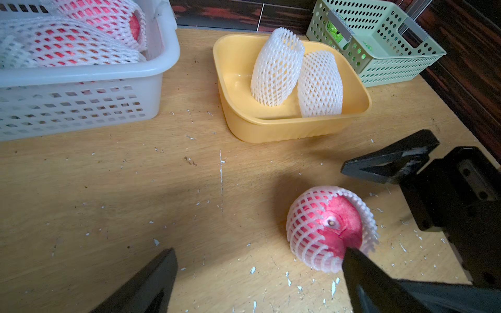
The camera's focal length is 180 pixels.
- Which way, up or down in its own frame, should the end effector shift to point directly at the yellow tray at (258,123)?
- Go up.
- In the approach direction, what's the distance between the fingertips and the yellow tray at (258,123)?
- 140 millimeters from the fingertips.
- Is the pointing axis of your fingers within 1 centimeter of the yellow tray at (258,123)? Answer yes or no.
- no
